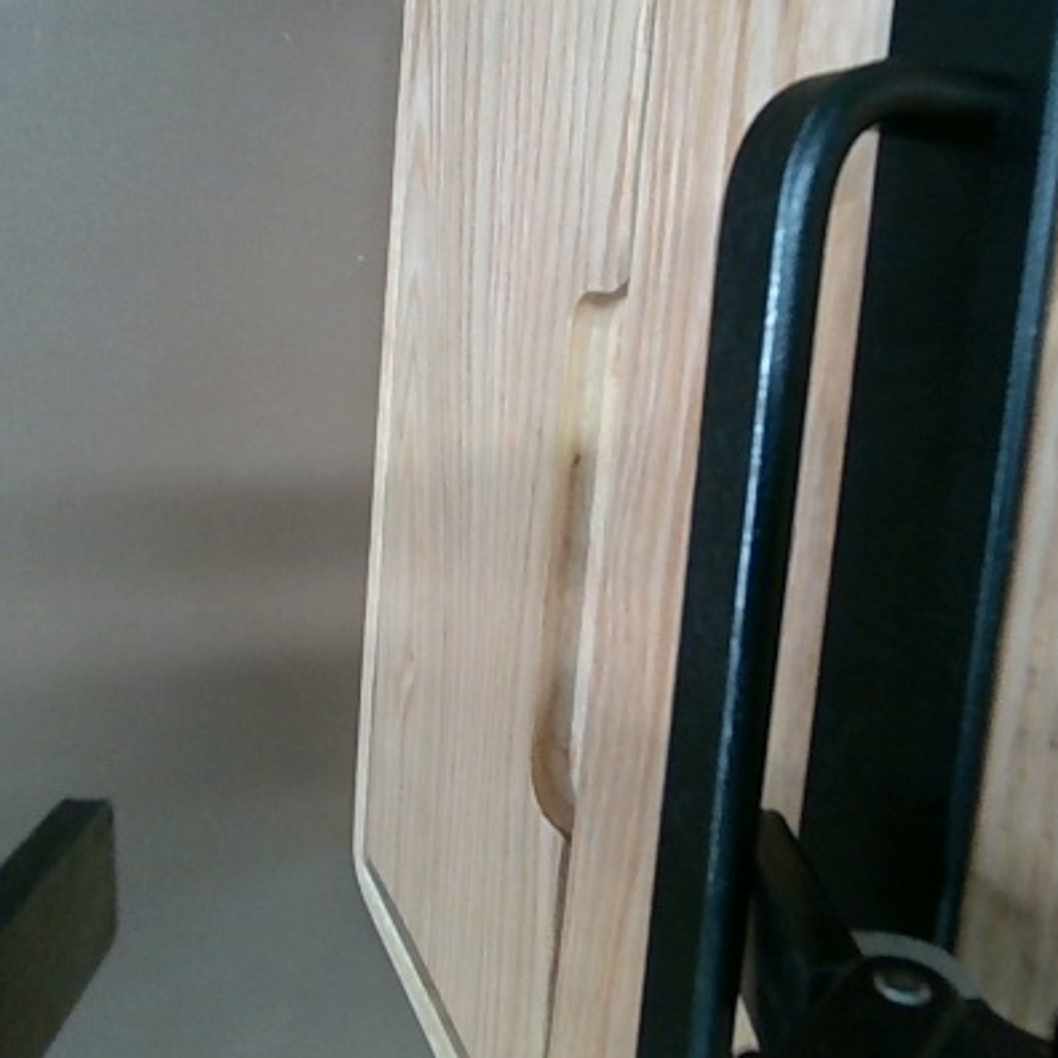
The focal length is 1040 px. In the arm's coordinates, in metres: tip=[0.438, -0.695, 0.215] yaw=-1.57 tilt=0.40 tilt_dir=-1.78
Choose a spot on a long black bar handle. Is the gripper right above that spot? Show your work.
Long black bar handle: at (794, 148)
Going straight down, the gripper lands at: (209, 457)
Offset right in the image ≈ 0.032 m
Offset up in the image ≈ 0.093 m
Image right, in the arm's axes = (cos(yaw), sin(yaw)) = (cos(-1.57), sin(-1.57)) = (0.001, -1.000)
Image up, in the arm's axes = (-sin(yaw), cos(yaw)) = (1.000, 0.001)
Move = offset right × image right + offset up × image up = 0.032 × (0.001, -1.000) + 0.093 × (1.000, 0.001) = (0.093, -0.032) m
Goal = tip + move = (0.438, -0.695) + (0.093, -0.032) = (0.531, -0.727) m
Distance to move = √(0.093² + (-0.032)²) = 0.098 m
Lined up (within 0.02 m)? 0.098 ≥ 0.02, so no
